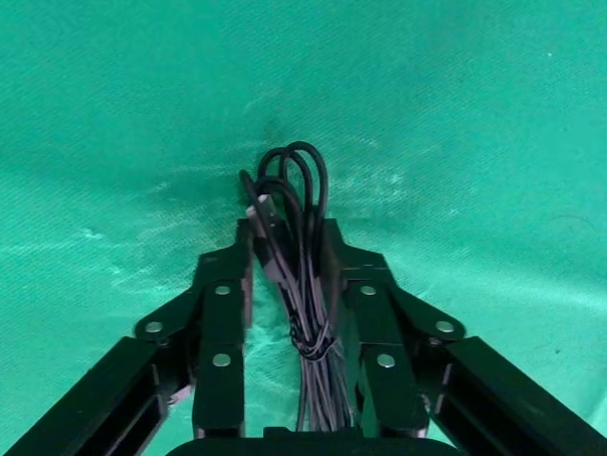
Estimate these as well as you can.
How far is it from the surface at (155, 235) over to the surface at (58, 308)?
Answer: 47 mm
Say whether the surface at (115, 282) sits closer to the lens than the surface at (583, 246) does. Answer yes or no.
Answer: yes
In this photo, does the surface at (559, 317) lie less than 460 mm from the point the shot was taken from? Answer yes or no.
Answer: yes
Estimate depth: the surface at (155, 235).
Answer: 156 mm
Need depth of the surface at (167, 279) from the camera.
Answer: 161 mm
depth of the surface at (307, 170)
Answer: 158 mm
